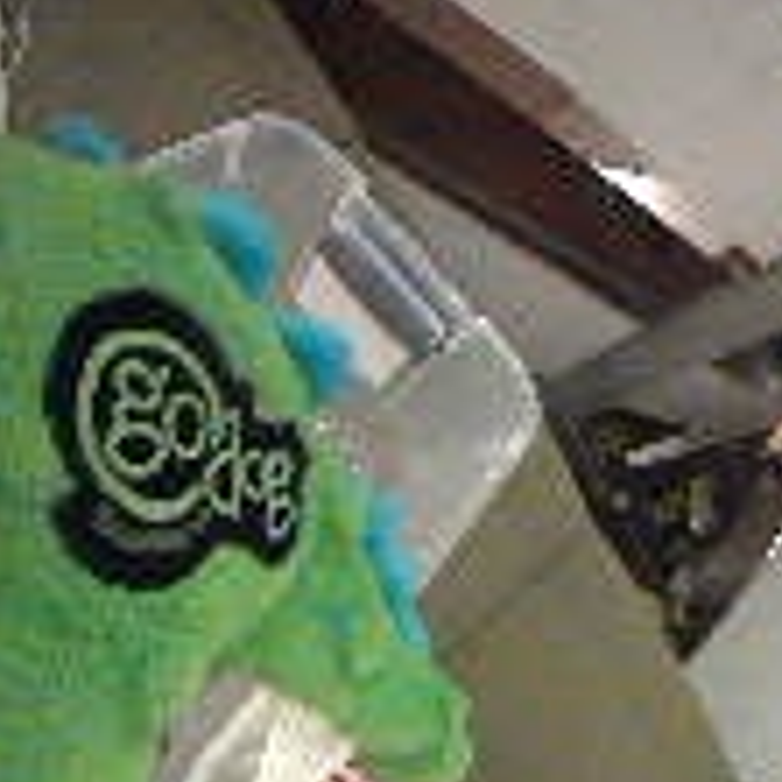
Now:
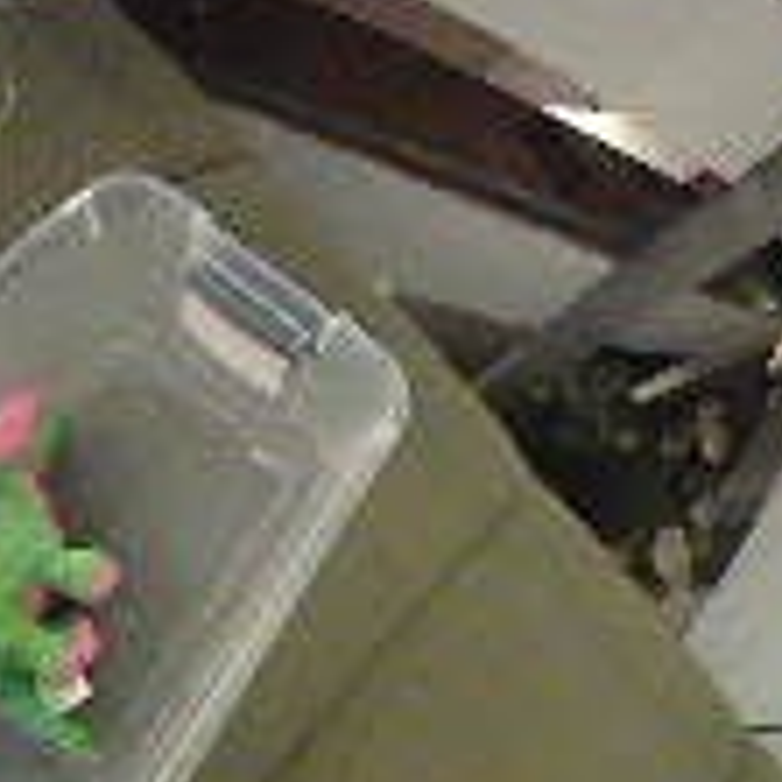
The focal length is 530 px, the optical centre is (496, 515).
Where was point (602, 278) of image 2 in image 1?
[624, 339]
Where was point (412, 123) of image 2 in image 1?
[465, 156]
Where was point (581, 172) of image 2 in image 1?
[619, 233]
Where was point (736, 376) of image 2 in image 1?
[731, 454]
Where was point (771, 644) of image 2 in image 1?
[748, 721]
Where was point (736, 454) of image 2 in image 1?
[722, 531]
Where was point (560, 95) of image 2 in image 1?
[610, 153]
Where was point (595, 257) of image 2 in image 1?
[621, 317]
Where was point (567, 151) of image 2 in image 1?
[609, 210]
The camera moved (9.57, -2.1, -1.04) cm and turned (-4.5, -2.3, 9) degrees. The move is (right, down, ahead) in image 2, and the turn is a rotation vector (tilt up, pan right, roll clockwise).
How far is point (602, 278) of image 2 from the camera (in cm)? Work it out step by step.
Match in image 1: (624, 339)
Lens distortion: too large to triangulate
Estimated depth: about 521.1 cm
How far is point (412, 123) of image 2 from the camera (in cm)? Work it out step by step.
Match in image 1: (465, 156)
Lens distortion: too large to triangulate
Estimated depth: about 377.5 cm
